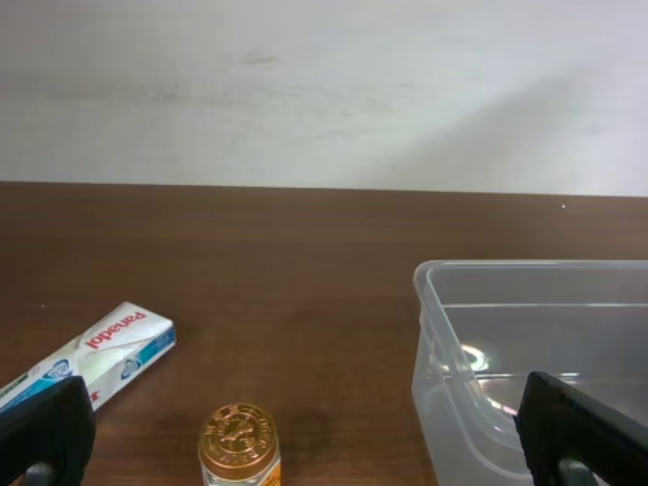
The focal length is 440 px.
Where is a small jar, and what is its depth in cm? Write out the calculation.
Pixel: (241, 460)
Edges: (199, 444), (278, 444)
Span in the image = 278 - 199 = 79 px
Physical span: about 4.0 cm
Distance from the camera = focal length * physical span / span in the image = 440 * 4.0 / 79 = 22.3 cm
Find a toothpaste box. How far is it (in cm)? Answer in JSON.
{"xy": [125, 342], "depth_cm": 31.1}
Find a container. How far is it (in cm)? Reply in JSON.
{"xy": [628, 327], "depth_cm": 31.4}
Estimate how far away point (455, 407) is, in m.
0.216
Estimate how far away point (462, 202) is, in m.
0.627
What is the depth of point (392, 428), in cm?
29.1
